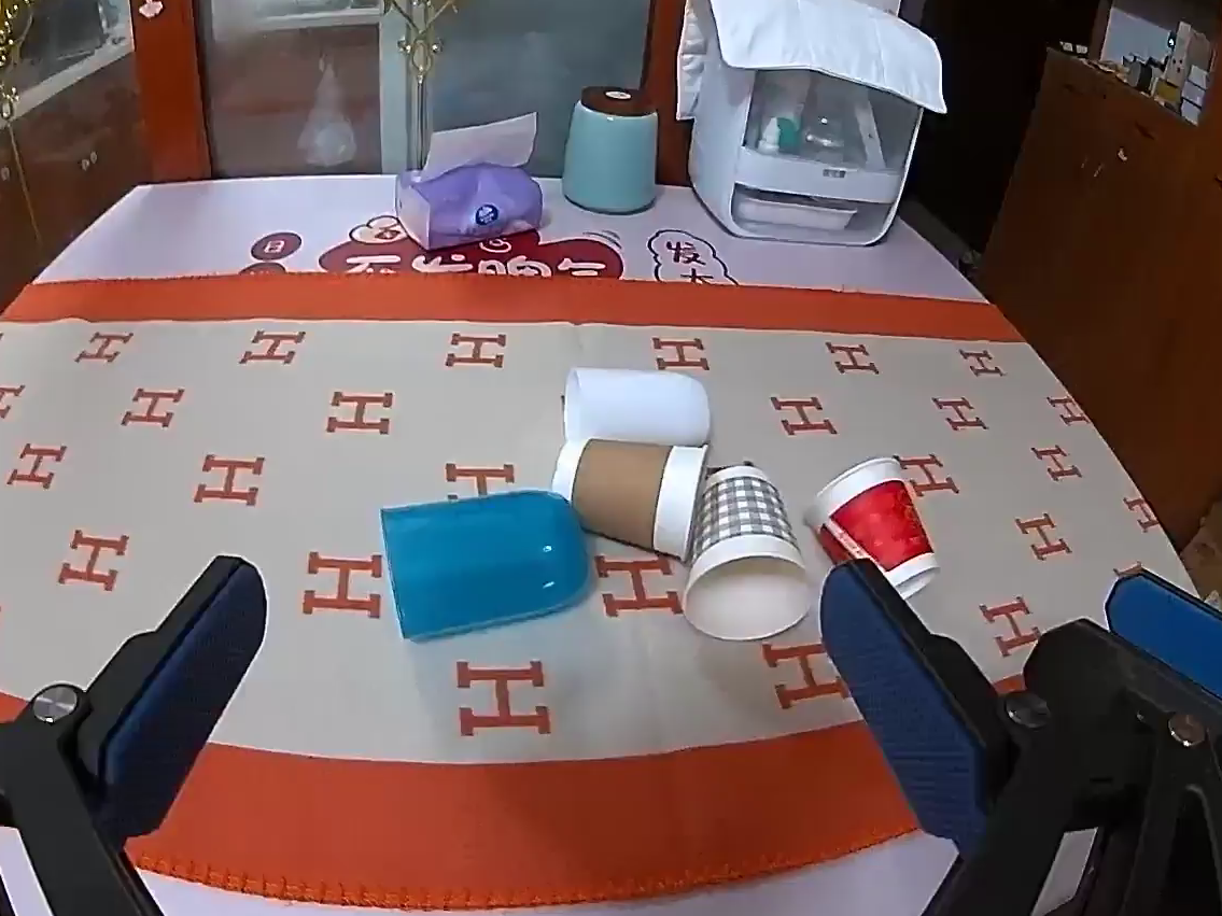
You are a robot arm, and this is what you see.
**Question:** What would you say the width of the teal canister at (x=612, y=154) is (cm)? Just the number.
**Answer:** 10.5

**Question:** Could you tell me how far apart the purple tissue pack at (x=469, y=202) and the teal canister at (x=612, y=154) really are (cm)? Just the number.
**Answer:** 18.0

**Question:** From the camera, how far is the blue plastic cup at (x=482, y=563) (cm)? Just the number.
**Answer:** 32.5

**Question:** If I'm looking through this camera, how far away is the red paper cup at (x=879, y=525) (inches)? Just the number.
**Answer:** 13.4

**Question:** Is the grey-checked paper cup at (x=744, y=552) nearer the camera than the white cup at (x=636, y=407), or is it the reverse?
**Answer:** grey-checked paper cup

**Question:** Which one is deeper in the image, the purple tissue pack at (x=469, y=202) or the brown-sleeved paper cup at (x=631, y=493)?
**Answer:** purple tissue pack

